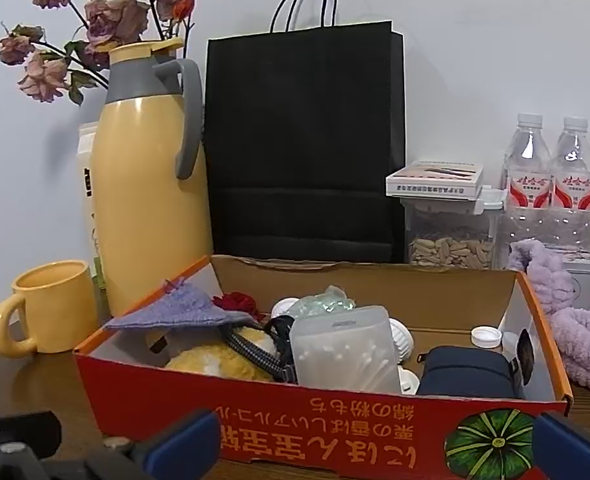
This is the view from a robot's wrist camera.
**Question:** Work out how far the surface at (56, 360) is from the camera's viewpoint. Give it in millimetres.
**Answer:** ~456 millimetres

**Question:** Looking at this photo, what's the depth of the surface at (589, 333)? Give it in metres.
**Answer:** ~0.333 metres

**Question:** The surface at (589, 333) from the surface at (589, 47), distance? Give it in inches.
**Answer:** ~16.1 inches

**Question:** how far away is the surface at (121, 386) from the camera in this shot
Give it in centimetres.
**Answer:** ~30.3 centimetres

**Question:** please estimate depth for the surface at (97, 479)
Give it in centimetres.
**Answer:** ~7.5 centimetres

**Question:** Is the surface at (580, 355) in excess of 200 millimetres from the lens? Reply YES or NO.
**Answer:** YES

